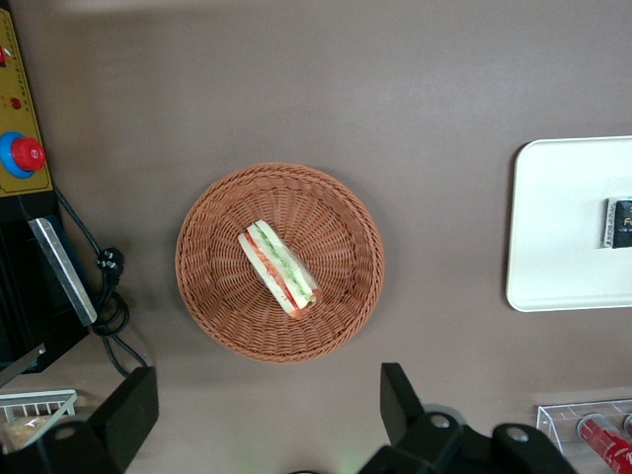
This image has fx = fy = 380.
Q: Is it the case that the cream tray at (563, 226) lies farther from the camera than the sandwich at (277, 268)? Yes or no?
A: Yes.
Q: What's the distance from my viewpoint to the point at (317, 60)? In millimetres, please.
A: 522 millimetres from the camera.
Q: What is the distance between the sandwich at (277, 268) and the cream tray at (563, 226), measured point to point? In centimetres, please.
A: Best guess: 43.8 centimetres.
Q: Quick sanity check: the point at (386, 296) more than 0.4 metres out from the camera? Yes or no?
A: Yes.
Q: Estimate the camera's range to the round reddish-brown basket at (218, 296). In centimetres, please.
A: Looks like 58.4 centimetres.
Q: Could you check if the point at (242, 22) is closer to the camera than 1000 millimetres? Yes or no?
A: Yes.
